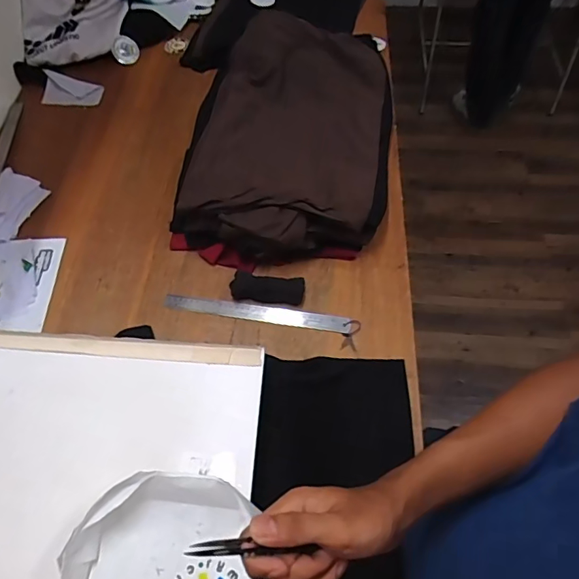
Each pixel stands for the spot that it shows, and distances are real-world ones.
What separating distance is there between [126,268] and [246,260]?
22.3 centimetres

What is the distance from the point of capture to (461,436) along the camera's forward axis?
402 millimetres

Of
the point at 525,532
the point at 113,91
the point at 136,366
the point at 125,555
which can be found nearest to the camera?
the point at 525,532

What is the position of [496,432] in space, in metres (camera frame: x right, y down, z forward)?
(0.180, 0.124, 0.406)

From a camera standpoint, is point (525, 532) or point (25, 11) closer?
point (525, 532)

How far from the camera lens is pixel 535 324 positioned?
1662 millimetres

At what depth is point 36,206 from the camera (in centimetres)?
93.7

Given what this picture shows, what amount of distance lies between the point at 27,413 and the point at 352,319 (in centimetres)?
49.2

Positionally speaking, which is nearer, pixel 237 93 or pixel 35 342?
pixel 35 342

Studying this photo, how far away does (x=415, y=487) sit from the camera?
375 millimetres

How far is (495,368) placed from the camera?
1.548m

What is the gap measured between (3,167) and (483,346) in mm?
1493

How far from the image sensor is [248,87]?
0.935 m

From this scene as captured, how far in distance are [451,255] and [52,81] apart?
1417 mm

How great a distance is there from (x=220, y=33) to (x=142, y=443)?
963 millimetres

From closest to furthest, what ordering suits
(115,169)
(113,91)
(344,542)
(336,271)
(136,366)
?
(344,542) < (136,366) < (336,271) < (115,169) < (113,91)

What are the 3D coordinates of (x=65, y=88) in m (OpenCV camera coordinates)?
(-0.530, -0.474, 1.102)

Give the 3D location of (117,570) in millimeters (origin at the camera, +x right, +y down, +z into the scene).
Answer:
(-174, 285, 474)

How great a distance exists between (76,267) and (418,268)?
1269 millimetres

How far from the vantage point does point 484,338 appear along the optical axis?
64.39 inches

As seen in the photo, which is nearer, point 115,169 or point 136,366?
point 136,366

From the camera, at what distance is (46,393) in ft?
1.854

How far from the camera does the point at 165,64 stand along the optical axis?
45.29 inches
